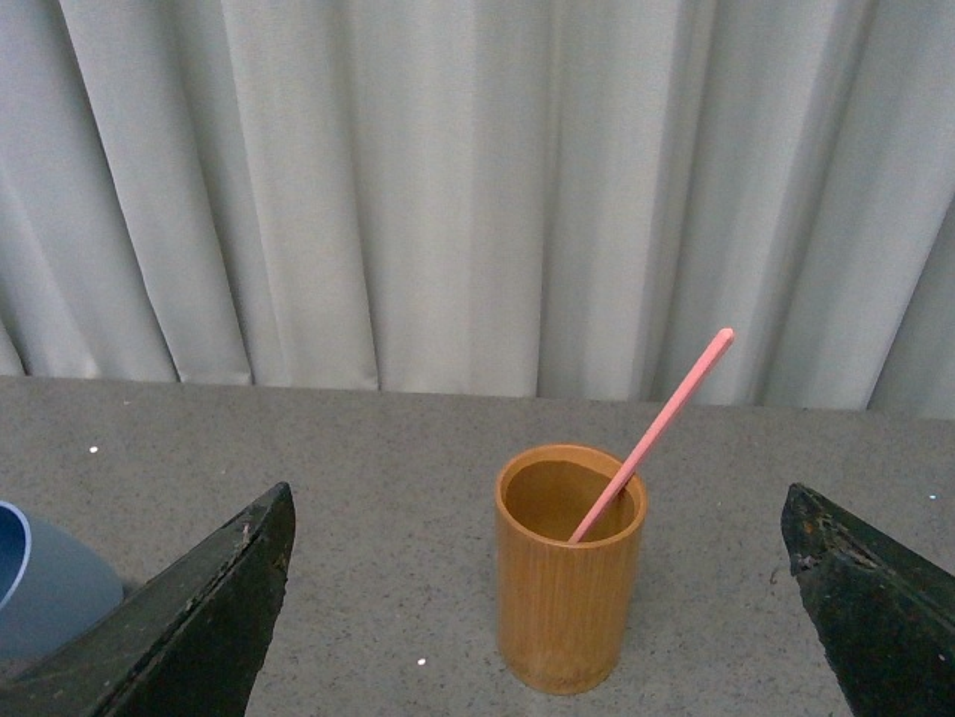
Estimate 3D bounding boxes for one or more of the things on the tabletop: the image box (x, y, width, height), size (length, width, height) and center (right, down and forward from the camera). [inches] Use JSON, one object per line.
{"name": "orange cup", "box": [495, 444, 153, 251], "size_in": [3.1, 3.0, 5.1], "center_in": [1.9, 5.1, 13.9]}

